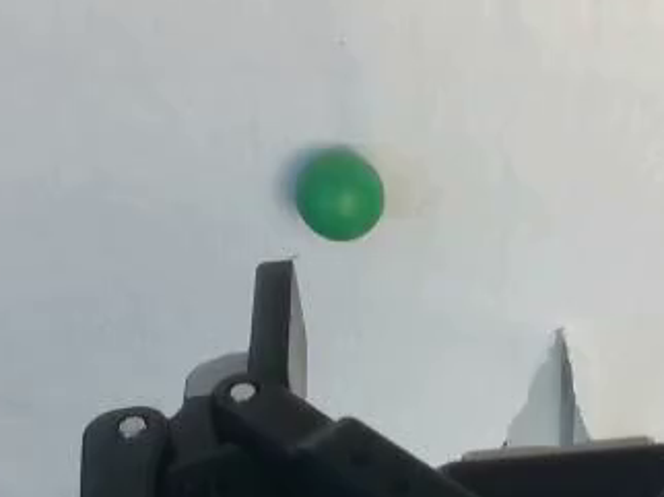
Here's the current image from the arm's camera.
**Would you mind estimating how wide the green ball is? Roughly is fine. Don't use digits.**
Four centimetres

**How far is the green ball from me, looking through this camera? Roughly is fine. Don't use digits.**
Fifty-nine centimetres

